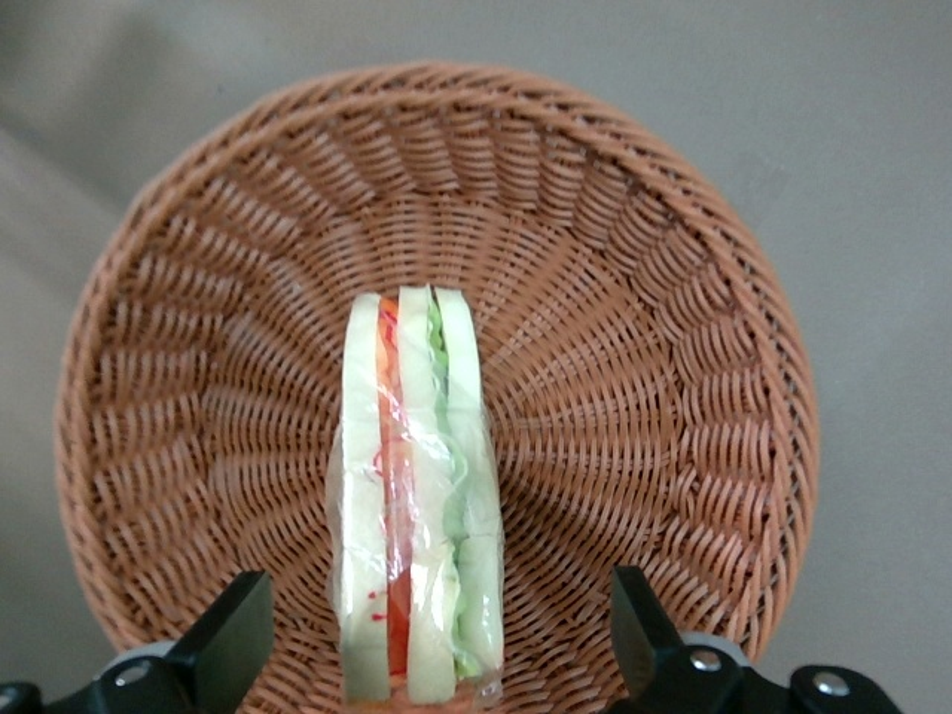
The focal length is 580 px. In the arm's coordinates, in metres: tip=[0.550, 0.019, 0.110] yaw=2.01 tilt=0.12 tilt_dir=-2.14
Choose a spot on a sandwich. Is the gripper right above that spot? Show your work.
Sandwich: pixel (421, 499)
Where the gripper would land: (440, 541)
Offset right in the picture ≈ -0.006 m
Offset up in the picture ≈ 0.010 m
Picture right, in the arm's axes = (cos(yaw), sin(yaw)) = (cos(2.01), sin(2.01)) = (-0.425, 0.905)
Picture up, in the arm's axes = (-sin(yaw), cos(yaw)) = (-0.905, -0.425)
Move = offset right × picture right + offset up × picture up = -0.006 × (-0.425, 0.905) + 0.010 × (-0.905, -0.425) = (-0.007, -0.010) m
New position = tip + move = (0.550, 0.019) + (-0.007, -0.010) = (0.543, 0.009) m
Distance to move = √((-0.007)² + (-0.010)²) = 0.012 m
Lined up (within 0.02 m)? 0.012 < 0.02, so yes
